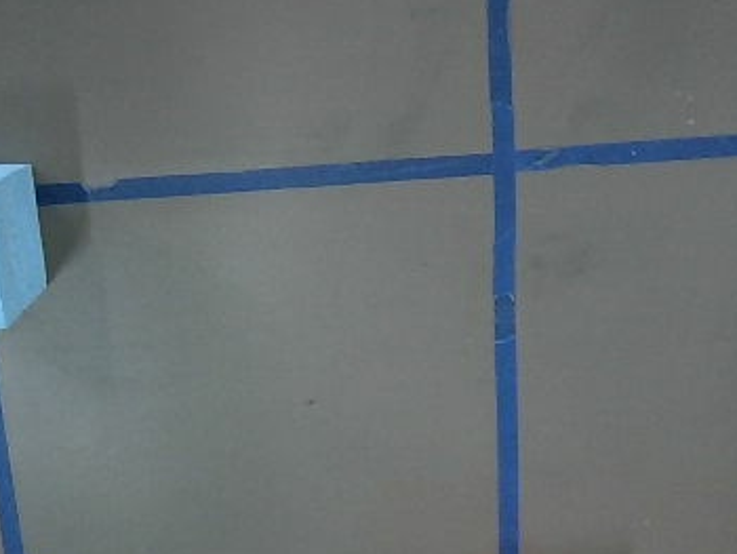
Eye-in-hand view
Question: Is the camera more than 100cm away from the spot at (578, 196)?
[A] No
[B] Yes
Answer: A

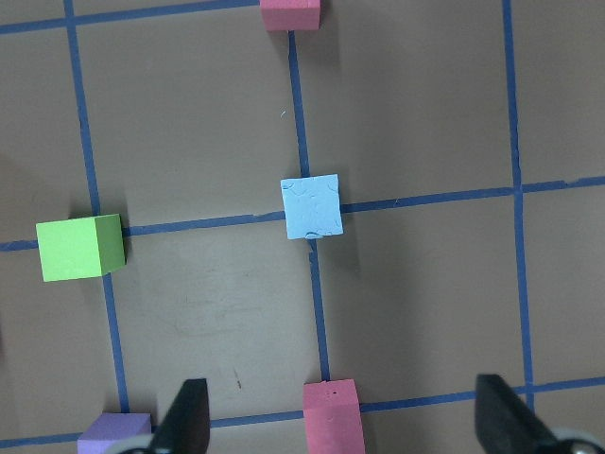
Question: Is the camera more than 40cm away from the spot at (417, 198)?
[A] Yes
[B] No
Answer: A

